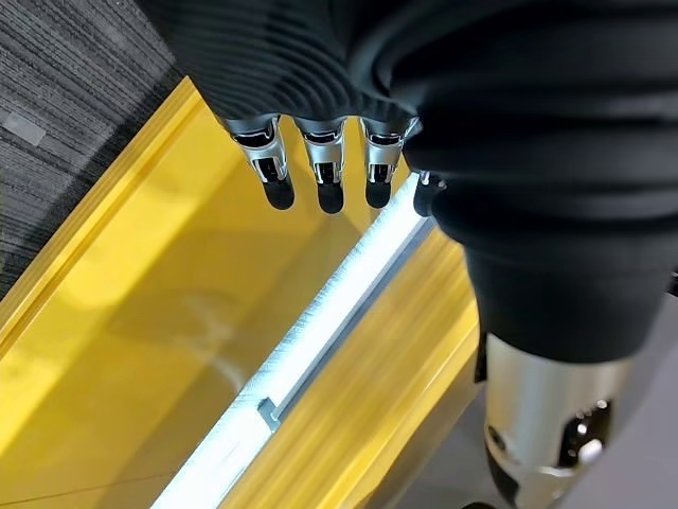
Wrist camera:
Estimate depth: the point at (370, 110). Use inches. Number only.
3.4
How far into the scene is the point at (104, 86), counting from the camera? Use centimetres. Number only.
44.5
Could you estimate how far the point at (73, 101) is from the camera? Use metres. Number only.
0.436
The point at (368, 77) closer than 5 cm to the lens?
No.
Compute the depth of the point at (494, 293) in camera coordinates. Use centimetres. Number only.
6.4
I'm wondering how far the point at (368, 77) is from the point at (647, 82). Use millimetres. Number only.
42
